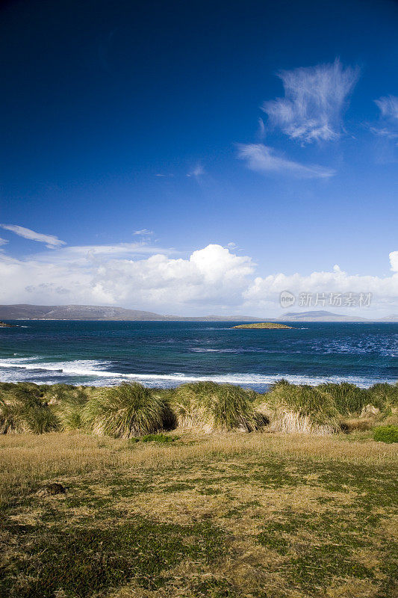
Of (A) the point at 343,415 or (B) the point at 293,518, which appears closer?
(B) the point at 293,518

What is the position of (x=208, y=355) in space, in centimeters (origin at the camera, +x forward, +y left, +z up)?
(5347, -151, -875)

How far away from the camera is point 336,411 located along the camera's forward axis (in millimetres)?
14070

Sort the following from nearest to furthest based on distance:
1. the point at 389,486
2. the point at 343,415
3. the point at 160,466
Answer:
the point at 389,486, the point at 160,466, the point at 343,415

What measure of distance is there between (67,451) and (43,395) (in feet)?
44.2

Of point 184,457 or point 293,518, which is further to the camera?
point 184,457

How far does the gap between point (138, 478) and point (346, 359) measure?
4588 centimetres

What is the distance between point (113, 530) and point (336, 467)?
5315 millimetres

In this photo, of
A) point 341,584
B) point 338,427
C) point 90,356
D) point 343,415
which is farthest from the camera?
point 90,356

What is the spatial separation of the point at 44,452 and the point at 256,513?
253 inches

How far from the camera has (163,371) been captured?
37875 mm

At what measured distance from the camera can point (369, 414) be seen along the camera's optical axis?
1748cm

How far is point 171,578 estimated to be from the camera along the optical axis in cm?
385

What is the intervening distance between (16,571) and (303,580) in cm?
322

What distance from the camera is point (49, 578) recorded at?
3775 mm

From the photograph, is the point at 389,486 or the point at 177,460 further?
the point at 177,460

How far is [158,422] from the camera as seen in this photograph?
1316 cm

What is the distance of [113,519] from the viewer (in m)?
5.21

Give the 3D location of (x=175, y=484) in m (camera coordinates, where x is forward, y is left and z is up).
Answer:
(6.75, 0.45, -3.62)

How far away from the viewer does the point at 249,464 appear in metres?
8.17

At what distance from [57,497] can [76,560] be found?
2.24 metres

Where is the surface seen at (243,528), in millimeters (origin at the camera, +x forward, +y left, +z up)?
(4953, -644, -3301)

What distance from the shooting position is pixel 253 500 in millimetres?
5984
